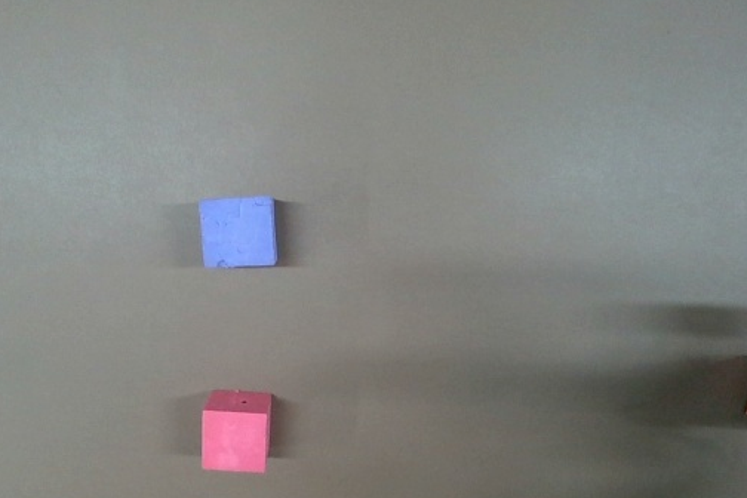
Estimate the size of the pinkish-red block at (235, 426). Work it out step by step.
True size: about 7.6 cm
Opposite edges: (232, 469), (238, 391)
Size in the image = sqrt((238 - 232)^2 + (469 - 391)^2) = 78 px
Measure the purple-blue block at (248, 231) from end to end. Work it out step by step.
True size: about 6.2 cm
Opposite edges: (203, 234), (275, 230)
Size in the image = sqrt((275 - 203)^2 + (234 - 230)^2) = 72 px
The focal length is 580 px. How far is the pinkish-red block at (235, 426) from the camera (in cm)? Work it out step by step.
Distance = focal length * true size / size in the image = 580 * 7.6 / 78 = 56.5 cm
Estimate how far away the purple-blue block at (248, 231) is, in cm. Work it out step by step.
Distance = focal length * true size / size in the image = 580 * 6.2 / 72 = 49.9 cm
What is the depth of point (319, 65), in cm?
51.9
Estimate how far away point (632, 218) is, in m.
0.55
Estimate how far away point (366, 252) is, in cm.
55.3
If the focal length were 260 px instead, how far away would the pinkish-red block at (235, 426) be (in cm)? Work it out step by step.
Distance = focal length * true size / size in the image = 260 * 7.6 / 78 = 25.3 cm
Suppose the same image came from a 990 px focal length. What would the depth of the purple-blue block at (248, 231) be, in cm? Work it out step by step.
Distance = focal length * true size / size in the image = 990 * 6.2 / 72 = 85.2 cm
